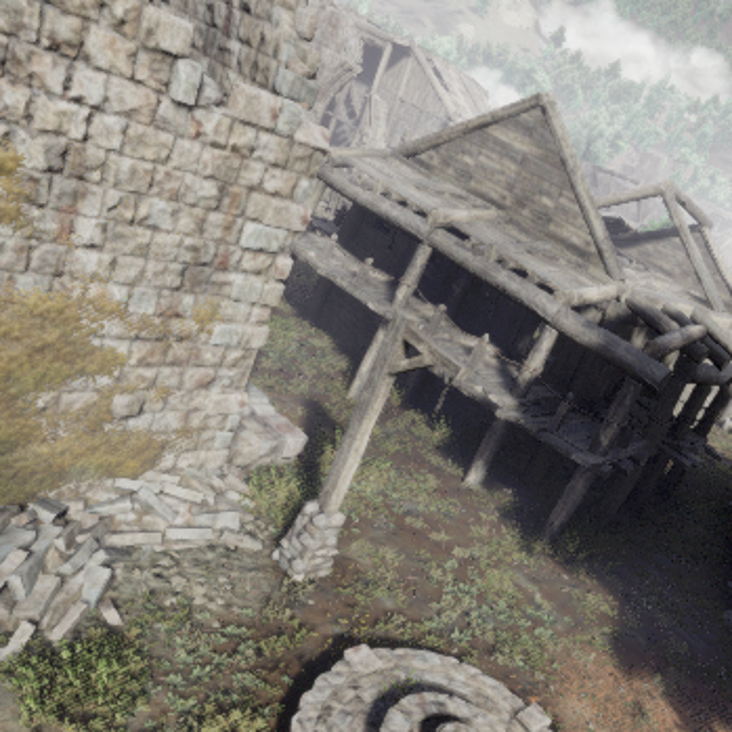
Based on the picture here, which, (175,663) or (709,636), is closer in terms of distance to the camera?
(175,663)

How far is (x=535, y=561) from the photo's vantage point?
13.8 m

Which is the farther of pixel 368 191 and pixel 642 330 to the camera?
pixel 368 191

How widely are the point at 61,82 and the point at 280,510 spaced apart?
298 inches

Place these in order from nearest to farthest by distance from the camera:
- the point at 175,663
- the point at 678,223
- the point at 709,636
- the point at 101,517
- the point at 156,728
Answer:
the point at 156,728 < the point at 175,663 < the point at 101,517 < the point at 709,636 < the point at 678,223

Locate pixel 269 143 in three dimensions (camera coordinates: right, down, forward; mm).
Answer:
(-1248, -3024, 10172)

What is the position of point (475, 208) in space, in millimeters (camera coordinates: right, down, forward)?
(3057, -4155, 18567)

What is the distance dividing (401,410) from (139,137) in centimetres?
1168

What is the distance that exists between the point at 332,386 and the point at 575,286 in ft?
23.8

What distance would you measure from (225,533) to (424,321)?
27.2ft

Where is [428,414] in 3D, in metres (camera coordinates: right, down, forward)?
(1.93, 1.49, 19.72)

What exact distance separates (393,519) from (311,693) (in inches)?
224

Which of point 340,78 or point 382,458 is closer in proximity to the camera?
point 382,458

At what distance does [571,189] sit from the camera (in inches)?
683

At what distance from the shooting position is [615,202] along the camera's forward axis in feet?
85.2

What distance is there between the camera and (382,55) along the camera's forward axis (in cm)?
4444

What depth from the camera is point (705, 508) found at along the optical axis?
64.3 ft

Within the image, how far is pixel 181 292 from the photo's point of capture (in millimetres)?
10472

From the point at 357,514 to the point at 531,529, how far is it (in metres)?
4.31

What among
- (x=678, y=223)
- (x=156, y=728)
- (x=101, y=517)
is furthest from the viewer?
(x=678, y=223)

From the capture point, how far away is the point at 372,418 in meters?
10.5

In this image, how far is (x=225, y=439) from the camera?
12.5 m

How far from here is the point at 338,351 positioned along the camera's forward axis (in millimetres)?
21660
